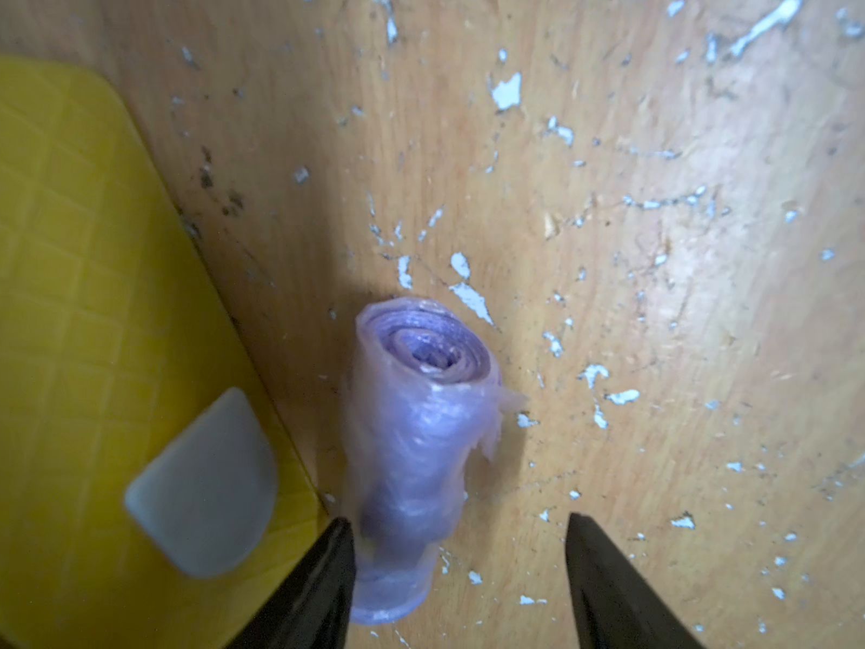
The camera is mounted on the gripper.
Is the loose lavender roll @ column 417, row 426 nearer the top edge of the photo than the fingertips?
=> yes
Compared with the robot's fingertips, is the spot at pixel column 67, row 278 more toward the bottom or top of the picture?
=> top
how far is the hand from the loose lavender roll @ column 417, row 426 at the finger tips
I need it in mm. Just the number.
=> 36
